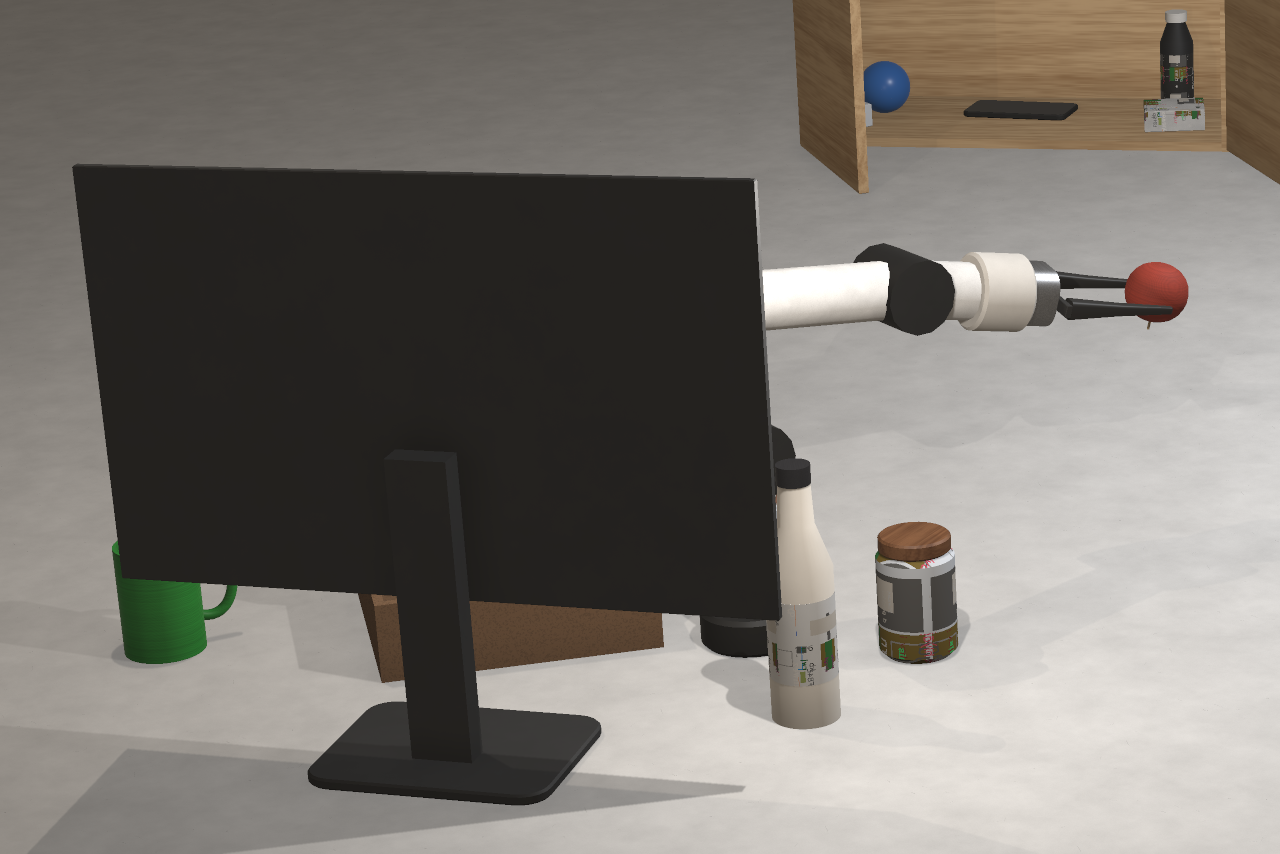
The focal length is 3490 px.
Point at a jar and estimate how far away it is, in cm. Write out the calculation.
Position in the image: (916, 593)
Edges: (913, 522), (919, 663)
Size in the image = sqrt((919 - 913)**2 + (663 - 522)**2) = 141 px
Physical size ~ 12.6 cm
Distance from the camera = focal length * physical size / size in the image = 3490 * 12.6 / 141 = 311.9 cm
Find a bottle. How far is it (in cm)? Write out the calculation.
Position in the image: (803, 611)
Edges: (792, 458), (806, 728)
Size in the image = sqrt((806 - 792)**2 + (728 - 458)**2) = 270 px
Physical size ~ 23.7 cm
Distance from the camera = focal length * physical size / size in the image = 3490 * 23.7 / 270 = 306.3 cm
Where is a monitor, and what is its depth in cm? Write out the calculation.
Position in the image: (438, 416)
Edges: (418, 796), (431, 171)
Size in the image = sqrt((431 - 418)**2 + (796 - 171)**2) = 625 px
Physical size ~ 52.4 cm
Distance from the camera = focal length * physical size / size in the image = 3490 * 52.4 / 625 = 292.6 cm
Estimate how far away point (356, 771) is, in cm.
295.2
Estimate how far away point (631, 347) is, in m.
2.806
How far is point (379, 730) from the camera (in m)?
3.031
